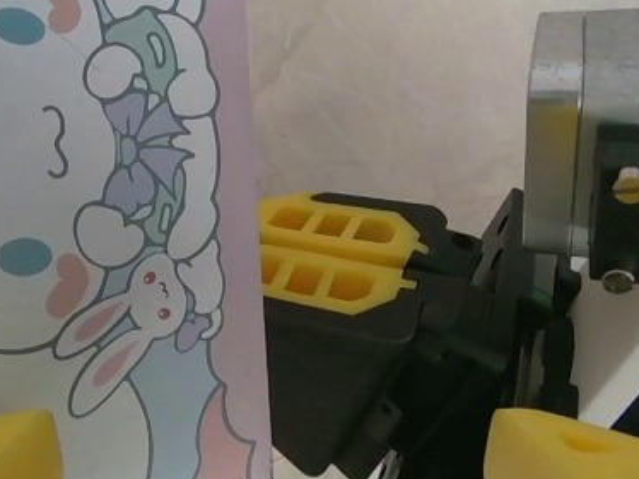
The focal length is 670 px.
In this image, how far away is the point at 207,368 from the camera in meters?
0.11

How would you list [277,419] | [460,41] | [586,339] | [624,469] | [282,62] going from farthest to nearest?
[460,41] → [282,62] → [277,419] → [586,339] → [624,469]

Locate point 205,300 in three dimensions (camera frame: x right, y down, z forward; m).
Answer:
(-0.018, 0.009, 0.105)

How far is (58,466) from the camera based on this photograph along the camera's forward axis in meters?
0.09

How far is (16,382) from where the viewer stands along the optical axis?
85mm

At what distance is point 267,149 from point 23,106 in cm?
15.1

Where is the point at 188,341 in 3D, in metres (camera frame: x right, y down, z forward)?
(-0.020, 0.016, 0.104)

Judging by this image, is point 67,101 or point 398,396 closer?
point 67,101

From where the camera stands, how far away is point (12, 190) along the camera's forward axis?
8.1 cm

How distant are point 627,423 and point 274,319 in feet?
0.27

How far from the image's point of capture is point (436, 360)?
5.93 inches

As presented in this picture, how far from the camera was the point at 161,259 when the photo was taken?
3.88 inches

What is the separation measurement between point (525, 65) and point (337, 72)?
153 mm

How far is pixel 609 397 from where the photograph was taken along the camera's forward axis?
5.58 inches

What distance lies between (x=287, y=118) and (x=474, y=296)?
4.17 inches

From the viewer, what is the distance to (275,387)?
16.6cm

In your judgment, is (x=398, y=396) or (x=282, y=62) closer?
(x=398, y=396)

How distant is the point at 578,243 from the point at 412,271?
47 mm

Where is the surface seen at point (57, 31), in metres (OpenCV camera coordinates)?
(-0.034, -0.027, 0.082)

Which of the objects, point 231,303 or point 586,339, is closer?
point 231,303

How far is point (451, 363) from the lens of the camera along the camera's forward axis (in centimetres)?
15.1

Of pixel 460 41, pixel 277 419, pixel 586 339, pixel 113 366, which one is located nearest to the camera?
pixel 113 366

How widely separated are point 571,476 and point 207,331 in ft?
0.18
